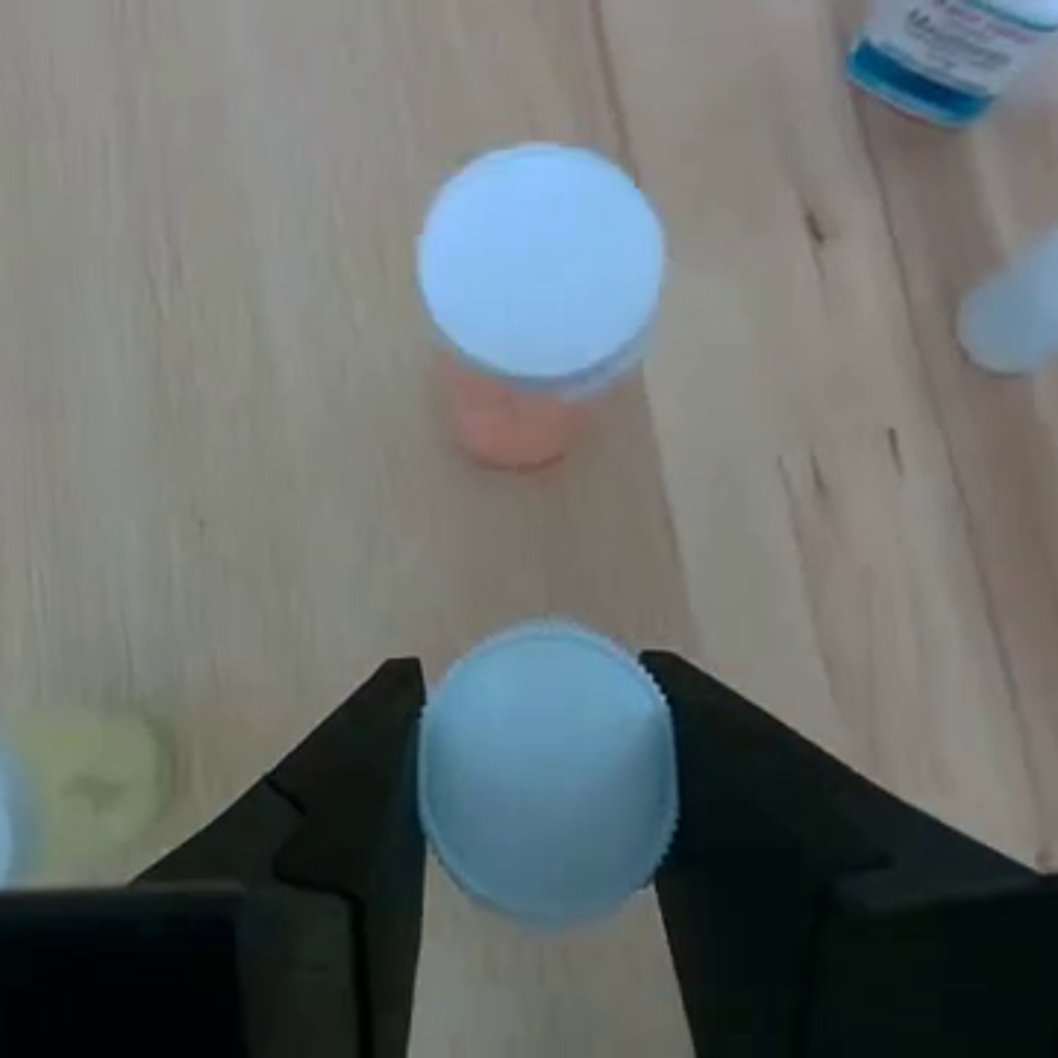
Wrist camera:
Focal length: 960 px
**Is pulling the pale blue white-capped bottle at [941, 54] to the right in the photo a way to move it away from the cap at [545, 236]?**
yes

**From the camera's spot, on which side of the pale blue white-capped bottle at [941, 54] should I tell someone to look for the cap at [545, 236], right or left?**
left

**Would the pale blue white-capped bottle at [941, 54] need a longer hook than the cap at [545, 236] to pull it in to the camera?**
yes

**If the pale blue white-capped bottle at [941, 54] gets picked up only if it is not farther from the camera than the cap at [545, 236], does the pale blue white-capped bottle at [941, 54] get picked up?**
no

